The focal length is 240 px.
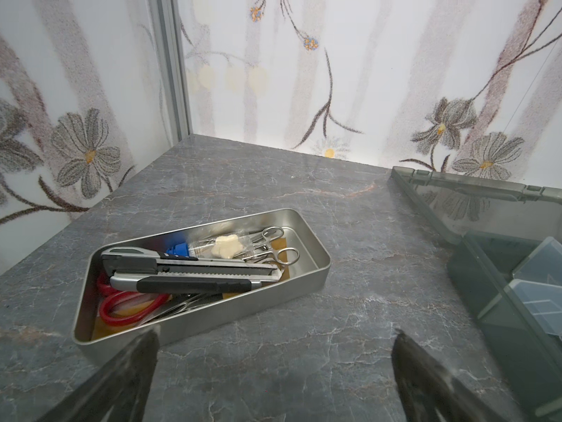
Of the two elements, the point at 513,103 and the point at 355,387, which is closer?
the point at 355,387

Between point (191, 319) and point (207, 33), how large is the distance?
438 mm

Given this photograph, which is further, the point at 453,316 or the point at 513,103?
the point at 513,103

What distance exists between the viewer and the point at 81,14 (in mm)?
274

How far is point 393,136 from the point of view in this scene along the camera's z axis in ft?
1.48

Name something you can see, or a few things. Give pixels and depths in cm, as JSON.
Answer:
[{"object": "grey marbled table", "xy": [257, 175], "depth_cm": 37.8}, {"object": "metal tray", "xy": [312, 281], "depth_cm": 21.3}, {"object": "dark green box", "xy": [465, 270], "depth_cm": 23.4}, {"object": "utility knife", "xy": [191, 268], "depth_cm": 20.4}]

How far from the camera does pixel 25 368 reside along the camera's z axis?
155mm

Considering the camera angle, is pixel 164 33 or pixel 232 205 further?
pixel 164 33

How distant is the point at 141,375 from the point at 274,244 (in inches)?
7.15

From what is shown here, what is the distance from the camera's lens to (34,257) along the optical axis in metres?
0.22

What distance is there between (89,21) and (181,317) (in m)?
0.36

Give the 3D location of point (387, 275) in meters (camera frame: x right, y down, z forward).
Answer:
(0.112, 0.063, 0.251)

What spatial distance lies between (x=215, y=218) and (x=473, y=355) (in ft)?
0.90

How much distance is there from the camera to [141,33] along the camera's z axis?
0.36 metres

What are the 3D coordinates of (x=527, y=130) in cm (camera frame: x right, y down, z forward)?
(42.0, -12.8, 41.3)

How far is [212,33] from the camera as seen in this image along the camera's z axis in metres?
0.41

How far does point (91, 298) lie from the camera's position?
0.587ft

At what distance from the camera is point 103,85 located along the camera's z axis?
0.32 metres
